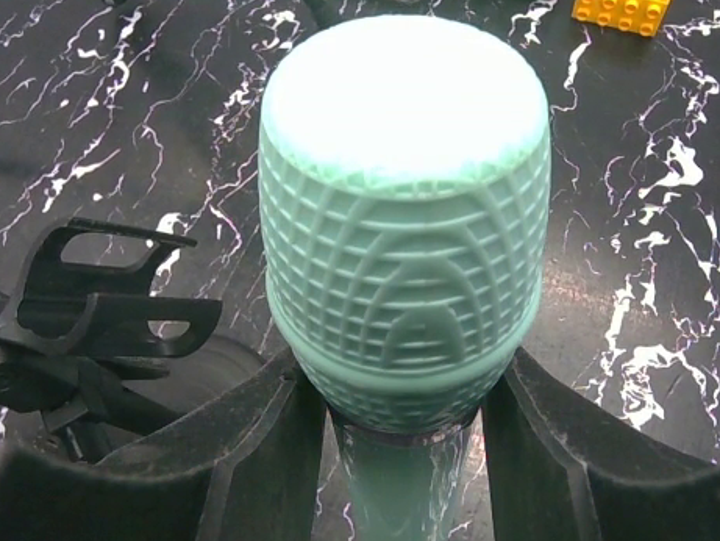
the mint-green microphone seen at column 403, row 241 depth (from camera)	2.8 in
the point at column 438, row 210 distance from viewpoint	2.7 in
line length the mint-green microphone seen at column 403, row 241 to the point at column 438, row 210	0.2 in
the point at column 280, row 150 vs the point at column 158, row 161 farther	The point at column 158, row 161
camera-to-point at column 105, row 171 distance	17.1 in
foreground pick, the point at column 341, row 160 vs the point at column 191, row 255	The point at column 341, row 160
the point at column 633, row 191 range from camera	15.4 in
